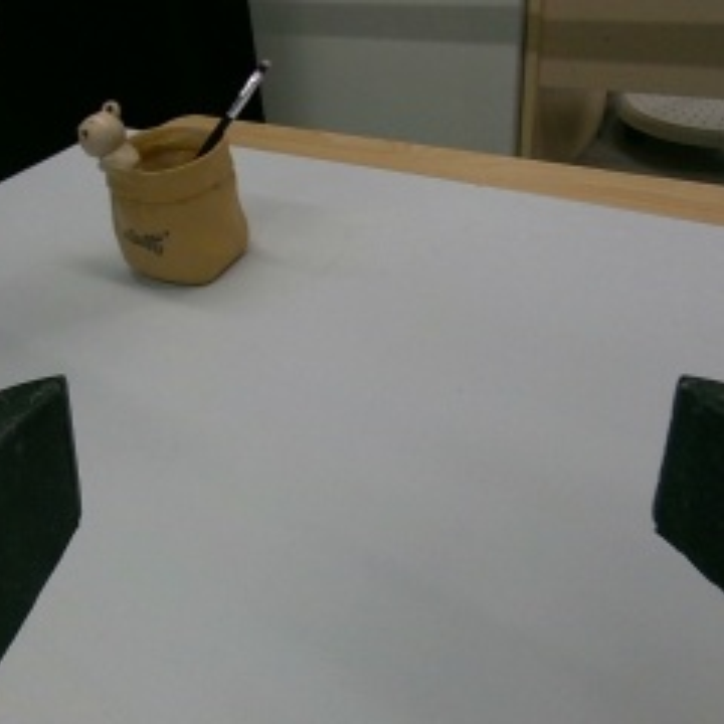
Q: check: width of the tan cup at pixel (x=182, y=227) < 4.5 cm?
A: no
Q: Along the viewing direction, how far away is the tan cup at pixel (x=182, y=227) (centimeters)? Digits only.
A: 38.3
